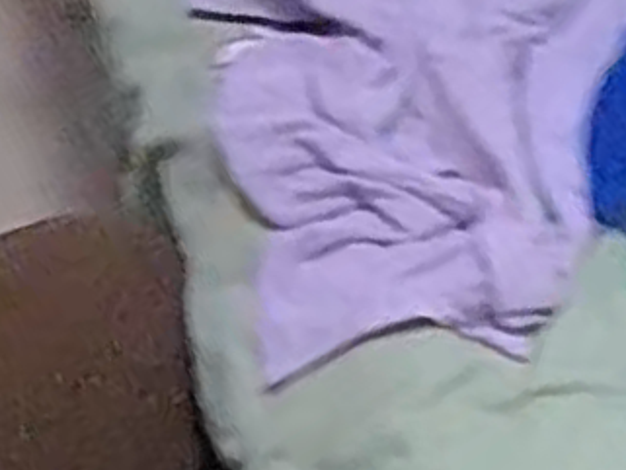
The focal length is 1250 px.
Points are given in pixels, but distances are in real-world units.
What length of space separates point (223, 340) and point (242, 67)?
4.95 inches

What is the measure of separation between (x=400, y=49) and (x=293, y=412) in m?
0.179

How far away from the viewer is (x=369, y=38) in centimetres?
55.0

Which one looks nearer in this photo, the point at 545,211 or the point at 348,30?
the point at 545,211

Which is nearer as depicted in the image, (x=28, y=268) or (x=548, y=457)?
(x=548, y=457)

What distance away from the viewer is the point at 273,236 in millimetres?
508

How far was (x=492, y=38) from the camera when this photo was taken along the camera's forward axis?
54.2 centimetres

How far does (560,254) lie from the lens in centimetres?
47.1

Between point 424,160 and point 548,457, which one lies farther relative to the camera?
point 424,160

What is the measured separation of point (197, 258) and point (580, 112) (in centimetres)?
17.3

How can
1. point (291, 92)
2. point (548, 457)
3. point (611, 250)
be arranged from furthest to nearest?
point (291, 92), point (611, 250), point (548, 457)

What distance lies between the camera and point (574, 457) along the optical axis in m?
0.427

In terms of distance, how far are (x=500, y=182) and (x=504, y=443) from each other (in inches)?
4.38

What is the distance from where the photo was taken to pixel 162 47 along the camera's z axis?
24.01 inches

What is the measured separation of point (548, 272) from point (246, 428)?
5.06 inches

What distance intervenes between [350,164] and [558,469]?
0.158 metres

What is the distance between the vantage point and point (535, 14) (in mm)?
558

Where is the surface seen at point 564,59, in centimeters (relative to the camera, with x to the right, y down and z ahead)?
(11.2, -7.8, 55.0)

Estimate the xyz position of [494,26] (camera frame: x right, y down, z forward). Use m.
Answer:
(0.080, -0.092, 0.544)

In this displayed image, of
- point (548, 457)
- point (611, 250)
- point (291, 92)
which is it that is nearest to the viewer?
point (548, 457)

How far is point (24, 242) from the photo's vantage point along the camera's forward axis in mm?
555

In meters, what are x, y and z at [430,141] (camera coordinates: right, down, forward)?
(0.049, -0.040, 0.525)

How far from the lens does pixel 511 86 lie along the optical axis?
1.715 feet
